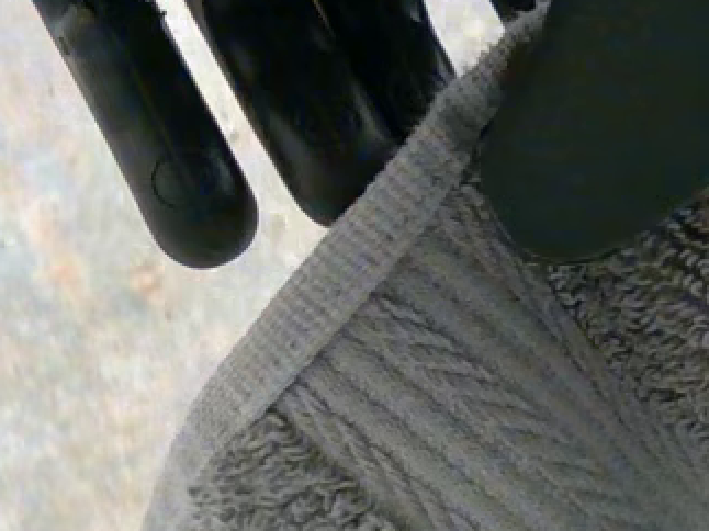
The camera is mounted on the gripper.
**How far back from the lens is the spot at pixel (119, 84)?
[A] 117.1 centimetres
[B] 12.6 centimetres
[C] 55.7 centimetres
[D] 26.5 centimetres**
[B] 12.6 centimetres

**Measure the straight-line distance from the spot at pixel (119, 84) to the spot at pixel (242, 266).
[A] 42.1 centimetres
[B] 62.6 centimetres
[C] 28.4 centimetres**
[B] 62.6 centimetres

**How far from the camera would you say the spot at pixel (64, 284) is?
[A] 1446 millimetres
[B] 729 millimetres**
[B] 729 millimetres

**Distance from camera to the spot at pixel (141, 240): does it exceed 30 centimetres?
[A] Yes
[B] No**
[A] Yes

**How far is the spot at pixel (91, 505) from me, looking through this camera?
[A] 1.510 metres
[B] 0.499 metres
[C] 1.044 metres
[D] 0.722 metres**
[D] 0.722 metres

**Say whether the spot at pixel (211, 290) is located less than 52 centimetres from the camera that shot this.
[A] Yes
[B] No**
[B] No

